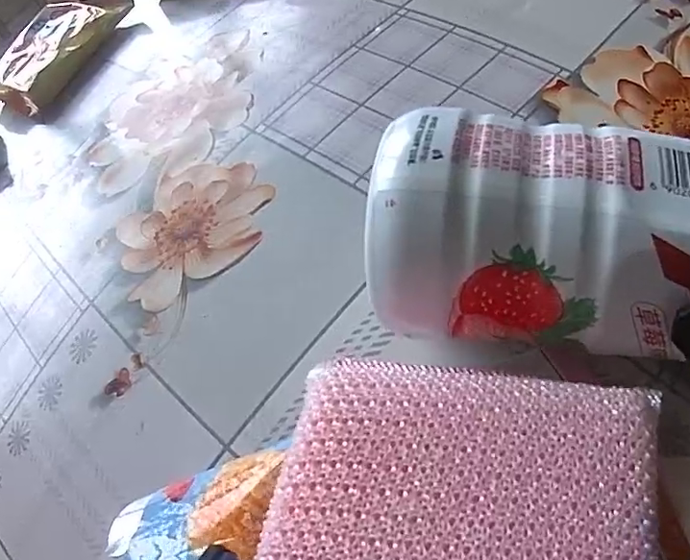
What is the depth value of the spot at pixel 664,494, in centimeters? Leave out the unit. 12.3
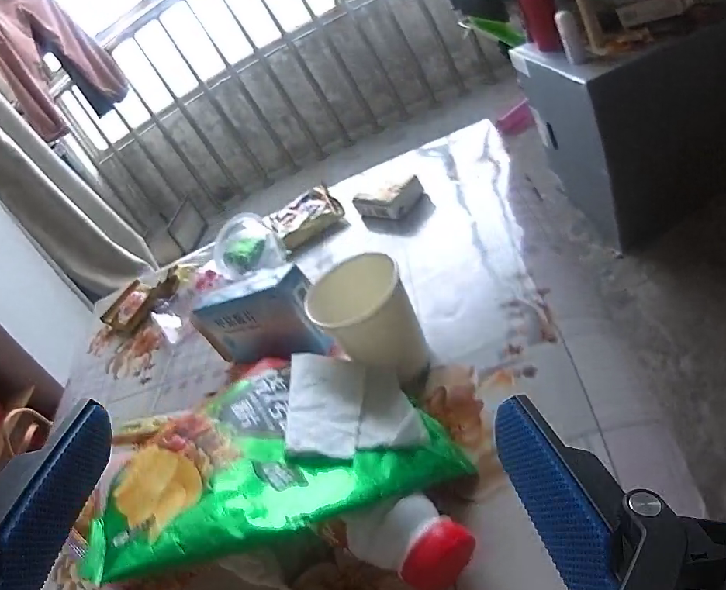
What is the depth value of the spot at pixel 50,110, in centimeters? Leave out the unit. 133.5
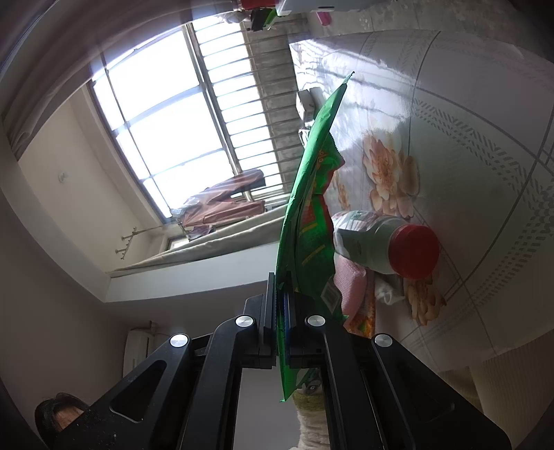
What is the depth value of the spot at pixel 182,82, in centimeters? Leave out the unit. 160.6
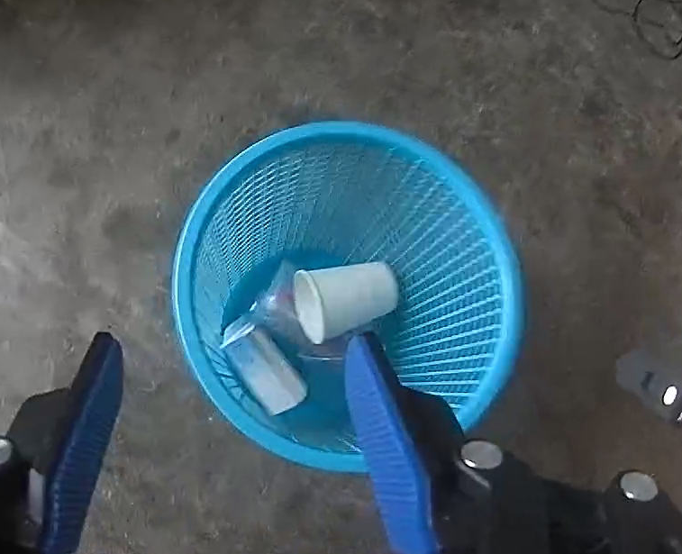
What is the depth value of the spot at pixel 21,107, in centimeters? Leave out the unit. 55.8
